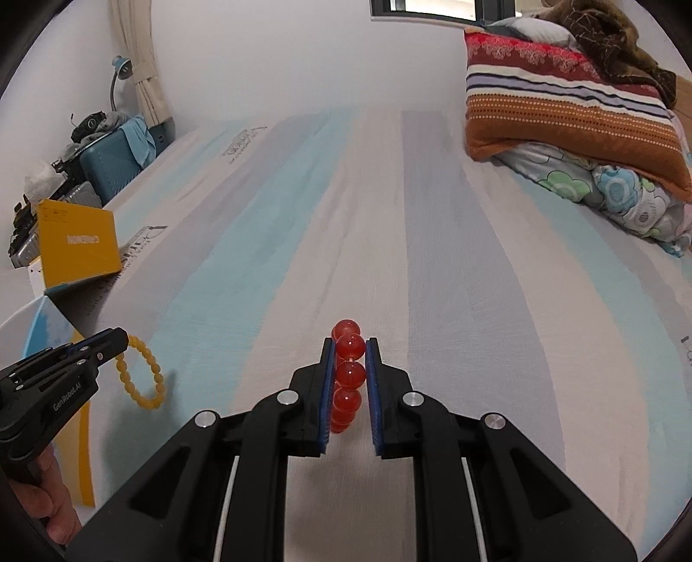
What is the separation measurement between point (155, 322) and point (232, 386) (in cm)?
15.8

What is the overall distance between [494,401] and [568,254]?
0.30 m

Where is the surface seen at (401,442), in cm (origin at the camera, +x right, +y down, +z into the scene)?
(1.3, 4.2, 6.1)

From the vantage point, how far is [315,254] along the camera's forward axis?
1.141ft

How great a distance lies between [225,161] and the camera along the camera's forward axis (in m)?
0.68

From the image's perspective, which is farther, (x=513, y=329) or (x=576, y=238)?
(x=576, y=238)

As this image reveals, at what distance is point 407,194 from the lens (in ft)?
1.51

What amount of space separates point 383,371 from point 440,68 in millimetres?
1072

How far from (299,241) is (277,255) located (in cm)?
4.0

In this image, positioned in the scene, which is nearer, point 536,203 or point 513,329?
point 513,329

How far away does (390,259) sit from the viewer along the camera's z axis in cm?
33.4

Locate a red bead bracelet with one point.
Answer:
[348,374]

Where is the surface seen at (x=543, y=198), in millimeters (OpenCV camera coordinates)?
(425, -189, 467)

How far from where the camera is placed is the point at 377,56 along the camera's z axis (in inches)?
27.95

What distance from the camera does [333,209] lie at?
0.43 m

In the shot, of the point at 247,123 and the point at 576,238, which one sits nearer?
the point at 576,238

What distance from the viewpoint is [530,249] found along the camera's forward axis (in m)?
0.34

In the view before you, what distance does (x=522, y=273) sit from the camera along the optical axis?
30.2 cm
